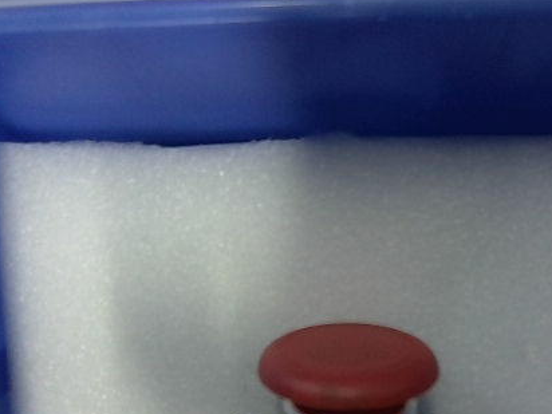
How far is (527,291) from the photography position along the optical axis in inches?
5.97

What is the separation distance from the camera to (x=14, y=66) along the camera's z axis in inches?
5.12

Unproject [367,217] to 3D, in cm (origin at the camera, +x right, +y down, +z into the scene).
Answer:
(2.3, 0.3, 15.3)

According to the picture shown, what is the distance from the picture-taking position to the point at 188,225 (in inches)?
6.13

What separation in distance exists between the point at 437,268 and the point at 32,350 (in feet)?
0.344

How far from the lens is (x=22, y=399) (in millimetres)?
161

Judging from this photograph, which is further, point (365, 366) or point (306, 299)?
point (306, 299)

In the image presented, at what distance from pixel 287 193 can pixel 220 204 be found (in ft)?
0.055

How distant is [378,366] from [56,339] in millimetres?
83

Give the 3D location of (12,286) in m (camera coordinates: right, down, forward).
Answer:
(-0.067, 0.020, 0.159)

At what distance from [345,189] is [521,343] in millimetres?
59

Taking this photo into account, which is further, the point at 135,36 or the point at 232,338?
the point at 232,338

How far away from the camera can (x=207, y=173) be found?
0.506 ft

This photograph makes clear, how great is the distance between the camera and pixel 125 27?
118mm

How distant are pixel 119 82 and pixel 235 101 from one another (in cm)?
2.5

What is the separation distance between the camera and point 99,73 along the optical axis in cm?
13.2

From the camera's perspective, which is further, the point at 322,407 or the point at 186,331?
the point at 186,331

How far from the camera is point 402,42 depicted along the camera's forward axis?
0.122 m

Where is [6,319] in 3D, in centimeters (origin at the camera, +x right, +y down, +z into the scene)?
(-6.9, 2.9, 16.0)

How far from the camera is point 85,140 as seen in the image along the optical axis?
0.522ft

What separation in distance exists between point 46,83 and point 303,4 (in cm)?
5.9
